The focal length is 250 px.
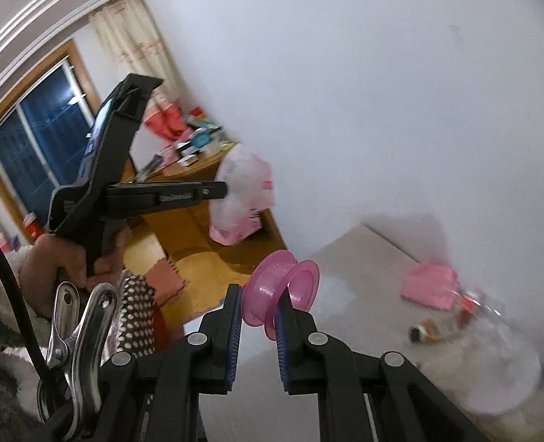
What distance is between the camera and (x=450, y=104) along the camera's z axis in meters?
0.19

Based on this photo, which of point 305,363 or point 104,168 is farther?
point 104,168

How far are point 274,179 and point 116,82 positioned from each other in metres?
1.81

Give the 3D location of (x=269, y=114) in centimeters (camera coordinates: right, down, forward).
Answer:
(-0.4, -30.7, 67.3)

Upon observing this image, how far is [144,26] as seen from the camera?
4.701ft

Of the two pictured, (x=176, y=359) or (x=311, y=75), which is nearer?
(x=176, y=359)

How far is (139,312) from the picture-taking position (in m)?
1.08

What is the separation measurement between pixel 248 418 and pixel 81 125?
267.2 cm

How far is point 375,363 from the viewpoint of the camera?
70 millimetres

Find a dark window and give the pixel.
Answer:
[44,148]

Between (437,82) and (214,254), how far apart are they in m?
1.98

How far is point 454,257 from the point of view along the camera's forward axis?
290 mm

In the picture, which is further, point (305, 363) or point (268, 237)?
point (268, 237)

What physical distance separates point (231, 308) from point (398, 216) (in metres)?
0.37

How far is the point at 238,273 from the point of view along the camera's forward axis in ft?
5.66

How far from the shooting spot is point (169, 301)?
1728 millimetres

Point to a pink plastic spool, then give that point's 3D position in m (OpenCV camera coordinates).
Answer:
[279, 292], at (0.004, 0.033, 0.113)

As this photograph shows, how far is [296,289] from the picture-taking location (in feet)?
0.45

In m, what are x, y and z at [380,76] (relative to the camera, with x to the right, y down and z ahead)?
(0.142, -0.187, 0.264)
